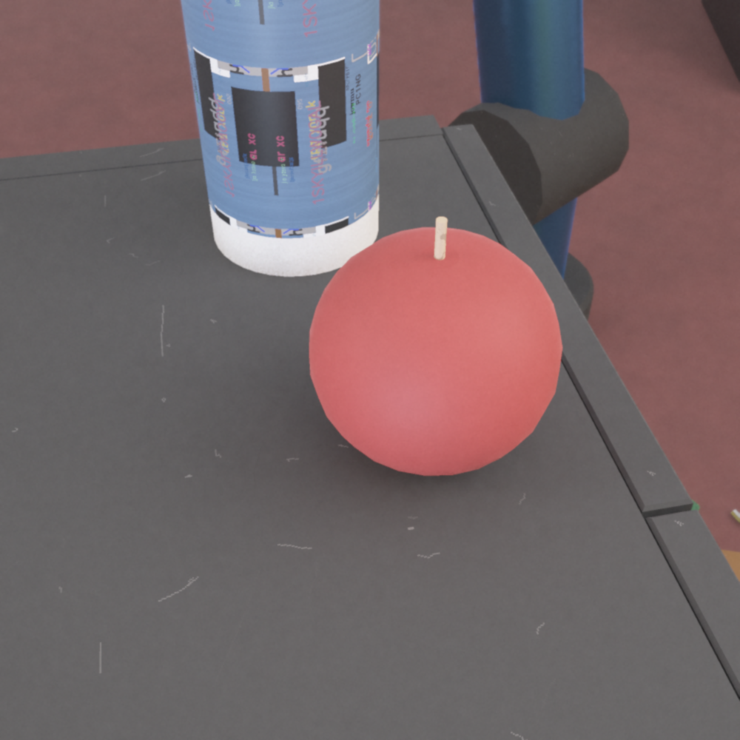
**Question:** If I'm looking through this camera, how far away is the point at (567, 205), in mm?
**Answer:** 710mm

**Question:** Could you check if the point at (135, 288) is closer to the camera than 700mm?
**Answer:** Yes

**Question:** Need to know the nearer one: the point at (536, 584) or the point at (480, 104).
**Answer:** The point at (536, 584)

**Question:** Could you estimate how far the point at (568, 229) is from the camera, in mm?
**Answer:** 734mm

